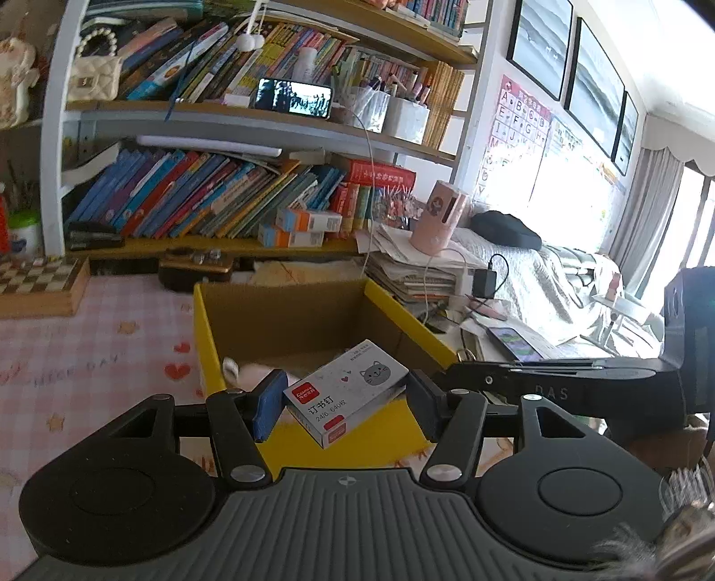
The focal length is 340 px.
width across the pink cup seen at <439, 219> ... 0.082m.
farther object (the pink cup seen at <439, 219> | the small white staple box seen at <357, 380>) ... The pink cup.
